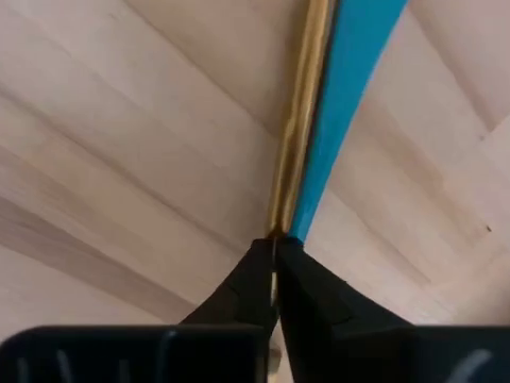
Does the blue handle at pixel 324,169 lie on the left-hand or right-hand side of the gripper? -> Right.
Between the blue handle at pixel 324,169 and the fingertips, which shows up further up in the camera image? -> The blue handle at pixel 324,169.
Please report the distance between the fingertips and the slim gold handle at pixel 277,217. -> About 12 millimeters.
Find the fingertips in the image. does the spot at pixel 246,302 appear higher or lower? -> Lower.
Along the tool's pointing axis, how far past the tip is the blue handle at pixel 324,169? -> About 8 millimeters.
